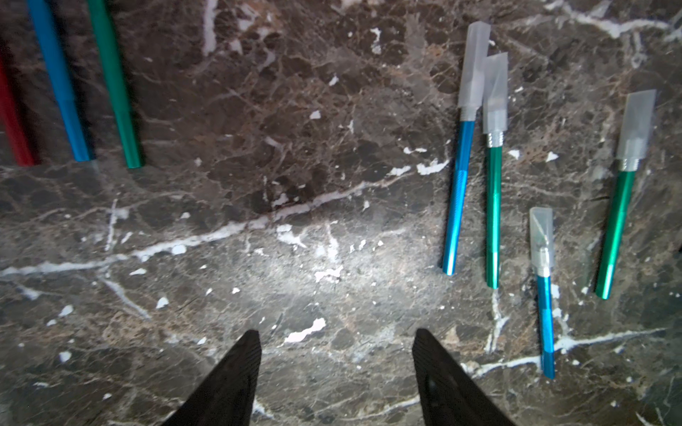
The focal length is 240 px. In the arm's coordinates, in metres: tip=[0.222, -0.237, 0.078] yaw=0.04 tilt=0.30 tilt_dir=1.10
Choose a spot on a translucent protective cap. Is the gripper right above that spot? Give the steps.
Translucent protective cap: at (496, 64)
Going straight down, the gripper lands at: (320, 266)
Error right in the picture: about 0.101 m
Error up in the picture: about 0.115 m
Picture right, in the arm's axes = (cos(yaw), sin(yaw)) = (cos(0.04), sin(0.04)) = (0.999, 0.040)
Picture up, in the arm's axes = (-sin(yaw), cos(yaw)) = (-0.040, 0.999)
Move = error right * picture right + error up * picture up = 0.101 * (0.999, 0.040) + 0.115 * (-0.040, 0.999) = (0.096, 0.119) m
Target = tip + move = (0.222, -0.237) + (0.096, 0.119) = (0.318, -0.118) m
Length of the move = sqrt(0.096^2 + 0.119^2) = 0.153 m
Lined up (within 0.02 m)? 0.153 >= 0.02, so no
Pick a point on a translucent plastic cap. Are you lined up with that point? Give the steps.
Translucent plastic cap: at (541, 213)
Going straight down, the gripper lands at: (320, 266)
Error right in the picture: about 0.148 m
Error up in the picture: about 0.032 m
Picture right, in the arm's axes = (cos(yaw), sin(yaw)) = (cos(0.04), sin(0.04)) = (0.999, 0.040)
Picture up, in the arm's axes = (-sin(yaw), cos(yaw)) = (-0.040, 0.999)
Move = error right * picture right + error up * picture up = 0.148 * (0.999, 0.040) + 0.032 * (-0.040, 0.999) = (0.147, 0.038) m
Target = tip + move = (0.222, -0.237) + (0.147, 0.038) = (0.369, -0.199) m
Length of the move = sqrt(0.147^2 + 0.038^2) = 0.152 m
Lined up (within 0.02 m)? 0.152 >= 0.02, so no
